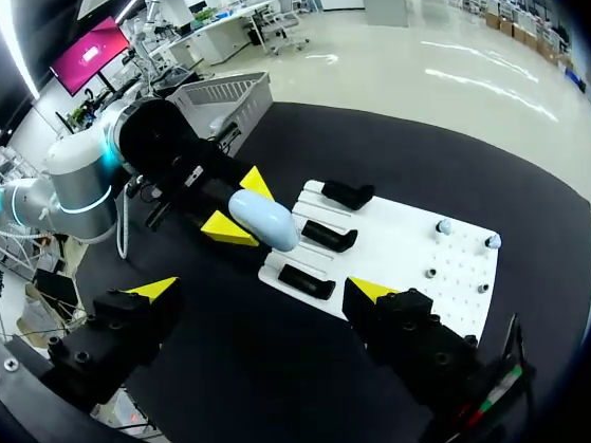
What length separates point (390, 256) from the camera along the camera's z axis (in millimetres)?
245

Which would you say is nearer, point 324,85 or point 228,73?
point 324,85

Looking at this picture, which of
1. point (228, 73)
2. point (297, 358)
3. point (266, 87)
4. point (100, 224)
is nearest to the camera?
point (297, 358)

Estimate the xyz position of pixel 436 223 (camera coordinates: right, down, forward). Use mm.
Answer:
(179, 6, 243)

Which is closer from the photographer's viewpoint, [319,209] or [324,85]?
[319,209]

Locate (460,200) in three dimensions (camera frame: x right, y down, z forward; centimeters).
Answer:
(23.0, -2.3, 24.7)

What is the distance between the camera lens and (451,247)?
0.735 ft

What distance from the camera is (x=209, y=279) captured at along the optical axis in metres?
0.29

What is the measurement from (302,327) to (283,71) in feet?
8.72

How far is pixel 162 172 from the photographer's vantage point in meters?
0.18

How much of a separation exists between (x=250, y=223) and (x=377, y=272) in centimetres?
17.0

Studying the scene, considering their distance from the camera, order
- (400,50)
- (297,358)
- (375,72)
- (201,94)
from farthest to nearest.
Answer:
(400,50) → (375,72) → (201,94) → (297,358)

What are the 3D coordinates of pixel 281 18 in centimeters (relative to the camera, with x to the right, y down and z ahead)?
(-9.4, -281.0, 215.4)

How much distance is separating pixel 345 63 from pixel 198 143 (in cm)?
244.1

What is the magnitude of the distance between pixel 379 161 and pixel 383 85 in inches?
71.88

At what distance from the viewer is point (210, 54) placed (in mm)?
2770

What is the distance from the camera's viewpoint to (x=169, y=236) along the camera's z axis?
0.35m

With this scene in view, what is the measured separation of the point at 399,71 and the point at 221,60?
112.45 inches

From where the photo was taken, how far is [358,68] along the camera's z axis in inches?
71.93

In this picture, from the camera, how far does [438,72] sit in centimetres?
153.7

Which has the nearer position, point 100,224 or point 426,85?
point 100,224

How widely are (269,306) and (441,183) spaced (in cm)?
28.4

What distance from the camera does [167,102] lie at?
0.500 feet
